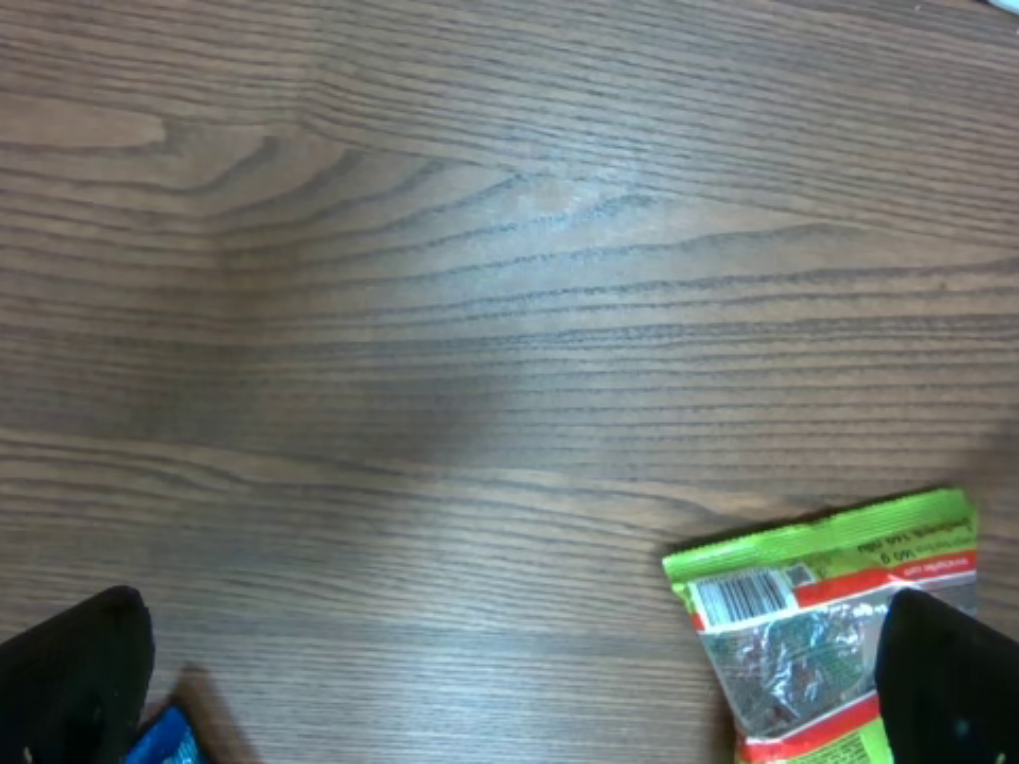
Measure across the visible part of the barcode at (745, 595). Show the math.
Actual span ≈ 3.9 cm
Edge pixels: (701, 604), (787, 587)
Span in the image = sqrt((787 - 701)^2 + (604 - 587)^2) = 88 px
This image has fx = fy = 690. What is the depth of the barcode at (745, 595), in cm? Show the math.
Distance from the camera = focal length * actual span / span in the image = 690 * 3.9 / 88 = 30.6 cm
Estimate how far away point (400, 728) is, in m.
0.301
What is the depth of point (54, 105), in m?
0.243
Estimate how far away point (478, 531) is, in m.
0.290
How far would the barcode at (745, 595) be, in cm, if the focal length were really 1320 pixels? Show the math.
Distance from the camera = focal length * actual span / span in the image = 1320 * 3.9 / 88 = 58.5 cm
